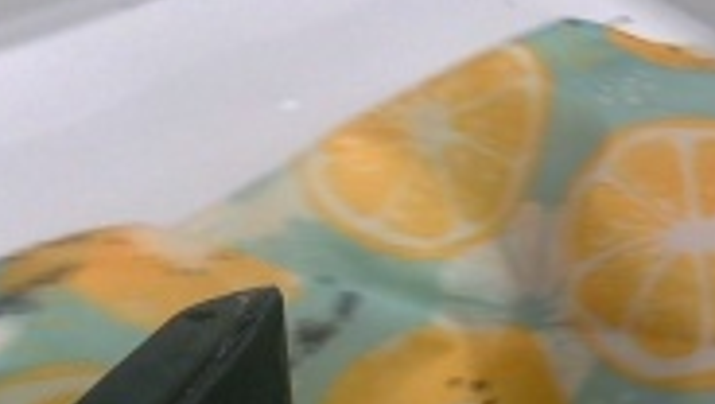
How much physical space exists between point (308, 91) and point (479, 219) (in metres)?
0.152

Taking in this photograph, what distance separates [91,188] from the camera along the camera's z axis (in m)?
0.268

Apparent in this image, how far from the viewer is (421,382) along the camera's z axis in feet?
0.492

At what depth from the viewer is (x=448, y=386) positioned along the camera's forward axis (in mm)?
149

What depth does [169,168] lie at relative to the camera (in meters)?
0.273

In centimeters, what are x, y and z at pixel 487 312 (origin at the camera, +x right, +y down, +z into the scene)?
(2.4, 2.0, 15.2)

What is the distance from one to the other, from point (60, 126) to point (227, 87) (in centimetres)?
5.3

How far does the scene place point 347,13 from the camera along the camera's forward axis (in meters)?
0.331

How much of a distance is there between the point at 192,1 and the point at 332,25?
0.054 meters

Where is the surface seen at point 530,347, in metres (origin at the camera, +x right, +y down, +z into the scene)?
(0.031, 0.026, 0.147)

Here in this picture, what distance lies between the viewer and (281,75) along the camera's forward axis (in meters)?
0.305

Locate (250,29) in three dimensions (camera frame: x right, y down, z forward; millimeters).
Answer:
(-37, -62, 326)

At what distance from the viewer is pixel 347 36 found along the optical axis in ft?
1.050

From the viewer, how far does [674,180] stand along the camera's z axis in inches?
5.50

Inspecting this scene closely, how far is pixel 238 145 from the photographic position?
0.916 feet
